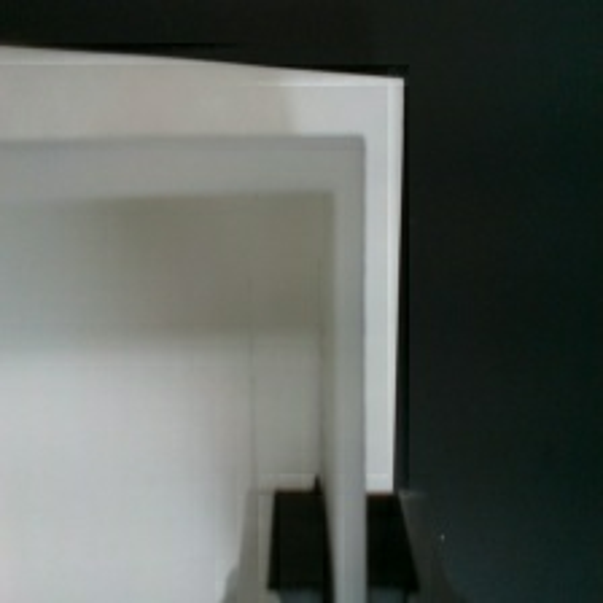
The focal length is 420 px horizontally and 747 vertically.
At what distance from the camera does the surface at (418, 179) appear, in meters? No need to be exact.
About 0.18 m.

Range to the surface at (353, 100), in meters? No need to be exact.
About 0.15 m.

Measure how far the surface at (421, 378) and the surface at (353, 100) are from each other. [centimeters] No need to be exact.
About 8 cm.

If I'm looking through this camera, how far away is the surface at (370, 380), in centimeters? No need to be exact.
About 15 cm.

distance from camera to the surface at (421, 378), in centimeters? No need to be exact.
About 18 cm.

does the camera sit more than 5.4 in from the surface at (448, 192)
Yes.

